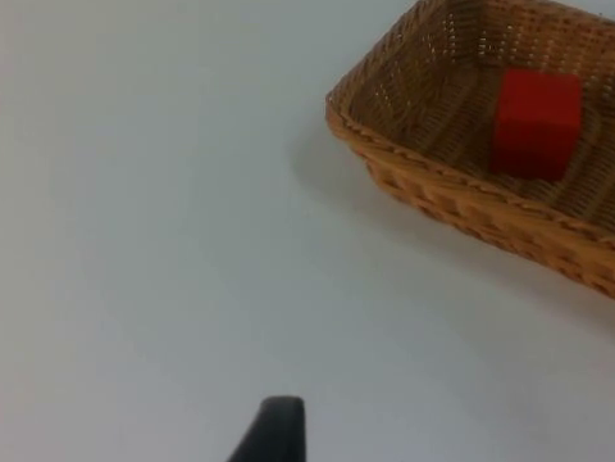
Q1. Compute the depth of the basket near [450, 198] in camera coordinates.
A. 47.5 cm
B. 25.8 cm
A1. A

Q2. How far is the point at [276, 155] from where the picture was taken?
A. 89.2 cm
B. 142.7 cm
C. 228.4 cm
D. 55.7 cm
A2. D

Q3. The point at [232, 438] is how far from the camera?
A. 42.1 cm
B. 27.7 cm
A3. A

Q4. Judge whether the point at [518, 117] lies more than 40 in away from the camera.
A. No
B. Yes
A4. A

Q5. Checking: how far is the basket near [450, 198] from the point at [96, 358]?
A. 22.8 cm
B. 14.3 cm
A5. A

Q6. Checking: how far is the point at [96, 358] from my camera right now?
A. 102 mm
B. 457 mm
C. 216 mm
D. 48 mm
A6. B

